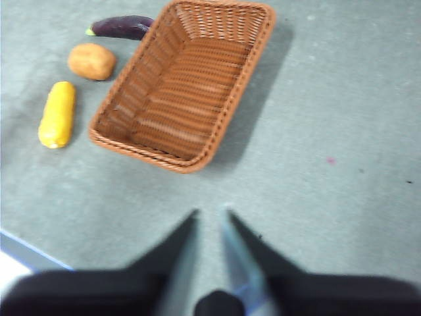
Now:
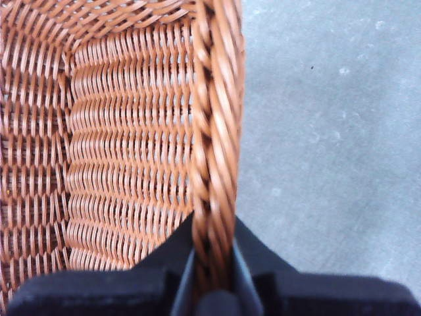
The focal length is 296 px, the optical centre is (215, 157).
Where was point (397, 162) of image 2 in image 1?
[361, 67]
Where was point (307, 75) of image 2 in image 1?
[283, 24]
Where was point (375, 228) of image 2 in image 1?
[351, 114]
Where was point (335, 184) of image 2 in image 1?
[314, 90]
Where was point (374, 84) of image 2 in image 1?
[335, 21]
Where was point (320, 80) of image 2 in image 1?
[294, 26]
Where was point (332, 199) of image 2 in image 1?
[314, 101]
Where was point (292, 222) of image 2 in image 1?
[284, 121]
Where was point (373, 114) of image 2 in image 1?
[338, 40]
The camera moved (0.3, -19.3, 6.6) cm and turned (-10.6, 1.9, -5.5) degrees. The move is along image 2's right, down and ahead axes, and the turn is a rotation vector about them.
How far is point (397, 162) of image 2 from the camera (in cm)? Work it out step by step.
Match in image 1: (361, 67)
Lens distortion: small
With the camera's turn undone = (361, 67) rotated by (10.6, -1.9, 5.5) degrees = (370, 20)
Parallax in y = 20 - 162 = -142 px
Pixels from centre = 20 - 157 = -137 px
Depth = (focal length * move down - pixels from centre * move ahead) / parallax = (296 * (-19.3) - (-137) * 6.6) / (-142) = (-5712.8 - (-904.2)) / (-142) = -4808.6 / (-142) = 33.9 cm
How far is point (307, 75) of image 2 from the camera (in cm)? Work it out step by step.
Match in image 1: (283, 24)
Lens distortion: small
With the camera's turn undone = (283, 24) rotated by (10.6, -1.9, 5.5) degrees = (296, -39)
Parallax in y = -39 - 75 = -114 px
Pixels from centre = -39 - 157 = -196 px
Depth = (focal length * move down - pixels from centre * move ahead) / parallax = (296 * (-19.3) - (-196) * 6.6) / (-114) = (-5712.8 - (-1293.6)) / (-114) = -4419.2 / (-114) = 38.8 cm
